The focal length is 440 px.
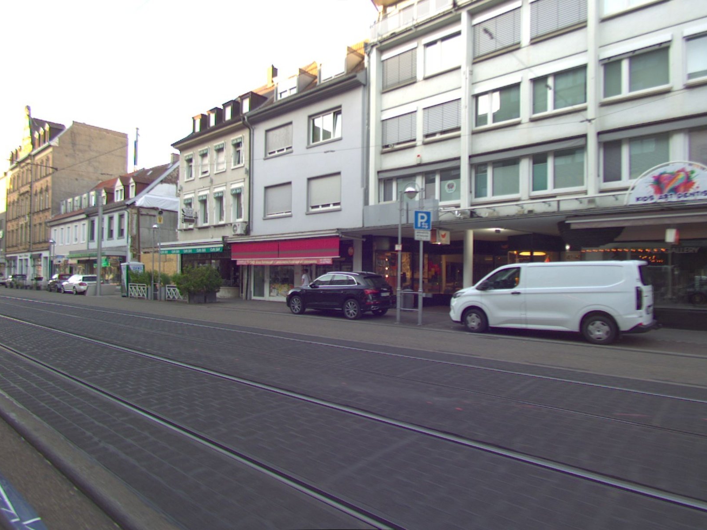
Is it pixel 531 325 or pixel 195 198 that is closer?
pixel 531 325

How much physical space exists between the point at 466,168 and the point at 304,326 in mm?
8914

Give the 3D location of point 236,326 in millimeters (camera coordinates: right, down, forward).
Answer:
(-3253, 1656, 12204)

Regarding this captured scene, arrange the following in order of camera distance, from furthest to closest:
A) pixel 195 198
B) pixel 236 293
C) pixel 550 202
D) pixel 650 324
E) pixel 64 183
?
pixel 64 183 → pixel 195 198 → pixel 236 293 → pixel 550 202 → pixel 650 324

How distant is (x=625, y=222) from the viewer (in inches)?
494

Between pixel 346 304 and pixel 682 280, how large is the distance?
34.3 ft

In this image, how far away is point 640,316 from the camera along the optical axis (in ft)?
32.7

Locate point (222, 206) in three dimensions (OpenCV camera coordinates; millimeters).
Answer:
(-8675, -3800, 29016)

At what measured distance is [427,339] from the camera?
441 inches

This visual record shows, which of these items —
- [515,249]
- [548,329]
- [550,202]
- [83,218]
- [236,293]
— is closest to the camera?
[548,329]

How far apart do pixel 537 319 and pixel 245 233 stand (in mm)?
18821

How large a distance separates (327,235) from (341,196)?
8.33ft

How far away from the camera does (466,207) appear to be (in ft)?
56.4

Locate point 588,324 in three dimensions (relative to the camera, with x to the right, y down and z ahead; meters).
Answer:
(5.66, 1.40, 10.73)

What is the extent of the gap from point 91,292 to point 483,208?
1121 inches

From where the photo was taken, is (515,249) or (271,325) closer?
(271,325)

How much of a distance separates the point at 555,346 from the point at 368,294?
6.61 metres

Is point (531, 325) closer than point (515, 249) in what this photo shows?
Yes

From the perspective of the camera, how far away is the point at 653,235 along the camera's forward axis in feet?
43.5

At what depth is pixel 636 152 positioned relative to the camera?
14113mm

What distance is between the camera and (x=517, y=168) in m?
16.6

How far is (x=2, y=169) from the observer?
233 feet

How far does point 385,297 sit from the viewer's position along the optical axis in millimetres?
15756
